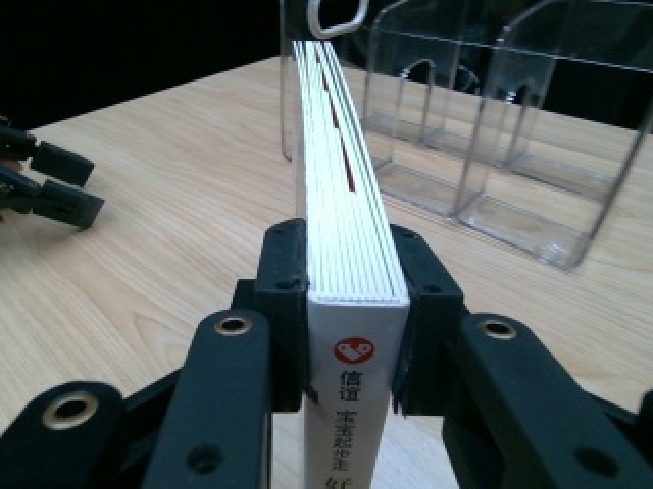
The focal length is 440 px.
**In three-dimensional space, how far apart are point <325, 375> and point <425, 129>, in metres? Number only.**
0.356

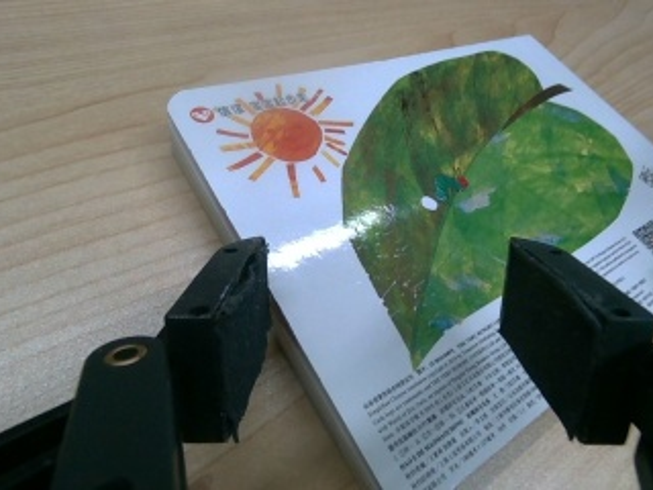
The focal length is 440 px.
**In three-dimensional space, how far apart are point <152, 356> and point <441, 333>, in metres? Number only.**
0.064

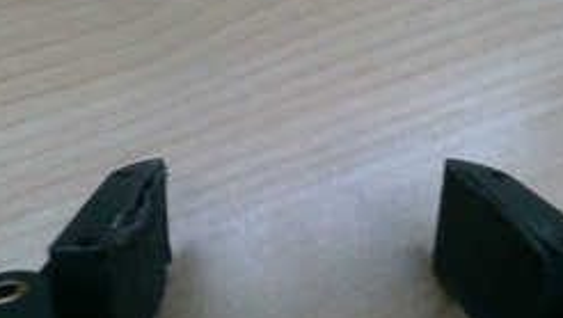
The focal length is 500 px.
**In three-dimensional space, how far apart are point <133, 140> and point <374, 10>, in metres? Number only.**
0.080

